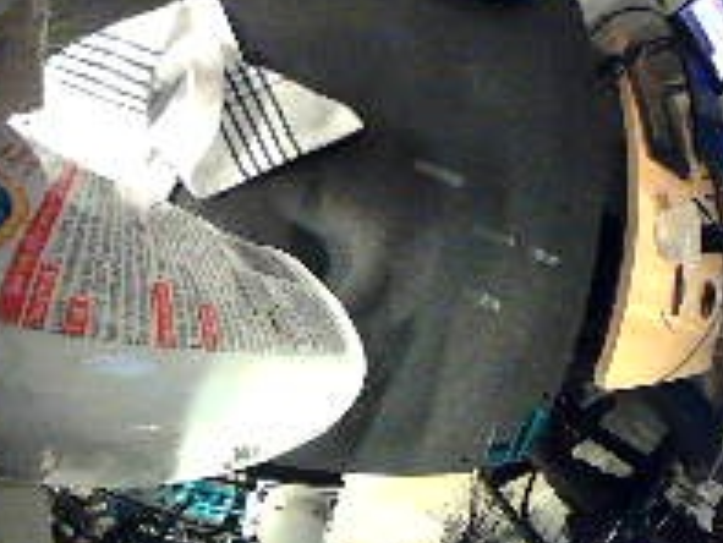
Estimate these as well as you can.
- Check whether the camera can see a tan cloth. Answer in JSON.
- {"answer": false}
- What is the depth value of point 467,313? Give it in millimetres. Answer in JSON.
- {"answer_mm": 262}
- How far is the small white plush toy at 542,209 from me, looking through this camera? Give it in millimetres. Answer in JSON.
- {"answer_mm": null}
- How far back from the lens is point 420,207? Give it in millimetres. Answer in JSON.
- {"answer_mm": 243}
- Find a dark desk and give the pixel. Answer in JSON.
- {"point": [482, 207]}
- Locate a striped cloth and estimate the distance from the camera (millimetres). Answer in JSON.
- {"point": [170, 97], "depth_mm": 148}
